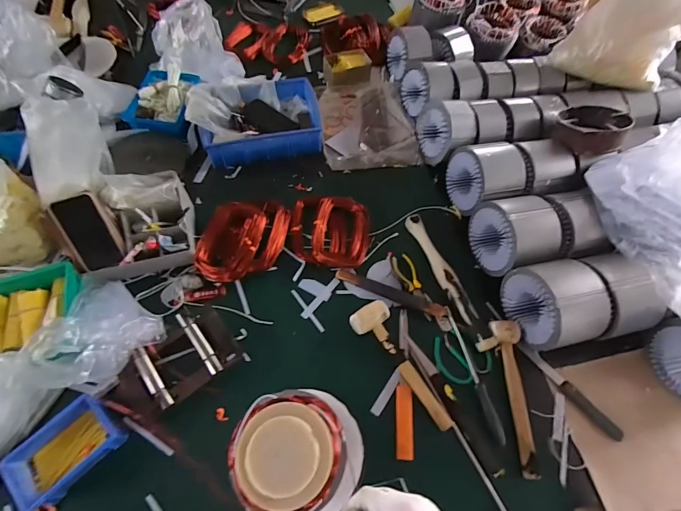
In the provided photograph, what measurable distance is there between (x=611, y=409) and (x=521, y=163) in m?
0.51

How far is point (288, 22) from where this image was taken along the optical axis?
3.950ft

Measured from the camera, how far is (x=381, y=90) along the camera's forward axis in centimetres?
105.0

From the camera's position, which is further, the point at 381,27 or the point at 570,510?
the point at 381,27

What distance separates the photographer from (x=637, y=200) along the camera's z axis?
27.14 inches

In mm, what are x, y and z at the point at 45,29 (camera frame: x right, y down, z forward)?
(-810, -621, 982)

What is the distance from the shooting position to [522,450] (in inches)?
23.95

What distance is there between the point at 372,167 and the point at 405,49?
367mm

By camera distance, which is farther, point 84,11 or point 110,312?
point 84,11

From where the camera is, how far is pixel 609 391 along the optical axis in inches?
26.45

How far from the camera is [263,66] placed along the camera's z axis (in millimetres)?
1111

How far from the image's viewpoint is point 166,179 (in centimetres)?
74.9

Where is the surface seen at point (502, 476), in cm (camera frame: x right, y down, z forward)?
(26.8, 36.5, 59.3)

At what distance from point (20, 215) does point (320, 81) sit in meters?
0.83

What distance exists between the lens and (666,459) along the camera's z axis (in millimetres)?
638

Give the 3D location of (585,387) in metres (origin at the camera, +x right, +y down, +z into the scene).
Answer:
(0.458, 0.247, 0.670)

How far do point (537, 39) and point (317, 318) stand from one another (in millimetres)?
1099

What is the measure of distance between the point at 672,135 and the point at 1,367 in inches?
48.41

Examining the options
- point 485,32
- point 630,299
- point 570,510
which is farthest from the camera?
point 485,32

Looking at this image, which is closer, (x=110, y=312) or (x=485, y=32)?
(x=110, y=312)

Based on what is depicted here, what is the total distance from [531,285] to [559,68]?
70.4 cm

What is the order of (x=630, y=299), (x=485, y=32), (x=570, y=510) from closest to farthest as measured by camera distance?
(x=570, y=510) → (x=630, y=299) → (x=485, y=32)

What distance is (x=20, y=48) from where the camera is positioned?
945 millimetres
